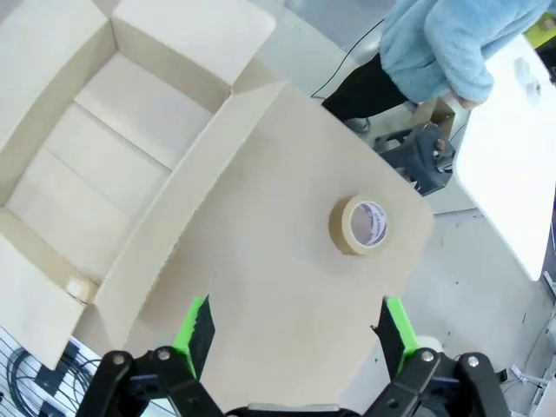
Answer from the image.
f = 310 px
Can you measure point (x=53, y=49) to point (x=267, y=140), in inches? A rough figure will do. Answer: 15 in
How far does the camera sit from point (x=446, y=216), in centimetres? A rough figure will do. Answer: 101 cm
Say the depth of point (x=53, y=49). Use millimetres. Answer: 321 mm
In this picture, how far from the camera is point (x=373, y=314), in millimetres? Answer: 565 mm
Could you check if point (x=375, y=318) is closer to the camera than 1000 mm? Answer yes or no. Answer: yes
